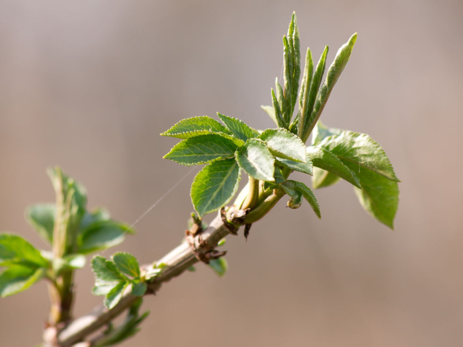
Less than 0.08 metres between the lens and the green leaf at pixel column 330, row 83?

nope

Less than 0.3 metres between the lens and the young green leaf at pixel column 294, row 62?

yep

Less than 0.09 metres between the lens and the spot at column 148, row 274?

nope

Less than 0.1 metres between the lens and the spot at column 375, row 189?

nope

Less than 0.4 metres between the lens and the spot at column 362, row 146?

yep

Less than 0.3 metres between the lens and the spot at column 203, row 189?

yep

